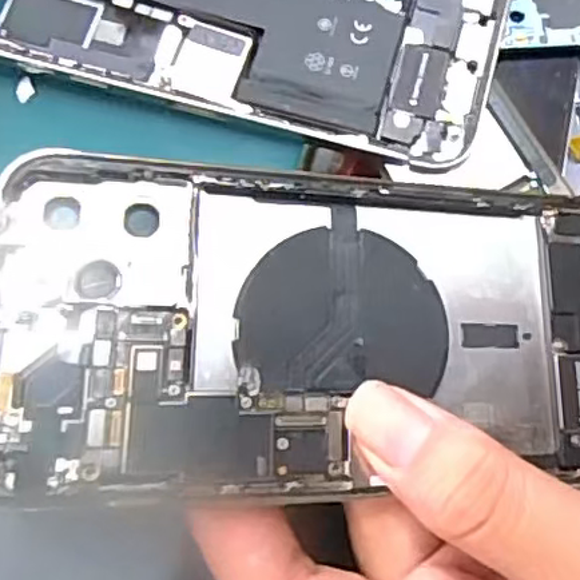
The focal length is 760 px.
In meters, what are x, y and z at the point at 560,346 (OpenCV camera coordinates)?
(0.072, 0.015, 0.198)

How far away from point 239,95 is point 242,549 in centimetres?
10.9

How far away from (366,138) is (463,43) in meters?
0.039

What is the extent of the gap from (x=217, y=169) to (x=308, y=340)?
0.155 ft

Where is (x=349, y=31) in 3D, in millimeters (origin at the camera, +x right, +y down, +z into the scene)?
(16, -69, 200)

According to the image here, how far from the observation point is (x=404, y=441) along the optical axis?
0.175 metres

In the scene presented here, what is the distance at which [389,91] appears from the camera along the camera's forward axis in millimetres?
196

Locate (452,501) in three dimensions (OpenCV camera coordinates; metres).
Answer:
(0.034, 0.044, 0.162)

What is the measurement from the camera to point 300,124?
19.6 cm

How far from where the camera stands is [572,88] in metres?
0.376

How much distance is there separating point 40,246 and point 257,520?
0.258 ft

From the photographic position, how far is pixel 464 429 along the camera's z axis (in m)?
0.173

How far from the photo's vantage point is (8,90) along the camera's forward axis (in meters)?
0.210

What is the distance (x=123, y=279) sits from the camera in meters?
0.184

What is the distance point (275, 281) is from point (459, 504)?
0.068 metres

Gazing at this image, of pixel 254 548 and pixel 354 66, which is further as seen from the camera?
pixel 354 66

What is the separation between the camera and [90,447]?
17.2 centimetres

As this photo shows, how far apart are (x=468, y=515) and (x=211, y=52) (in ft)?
0.425

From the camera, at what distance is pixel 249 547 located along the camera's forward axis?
17.3cm

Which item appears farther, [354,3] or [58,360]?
[354,3]

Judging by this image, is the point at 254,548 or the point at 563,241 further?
the point at 563,241
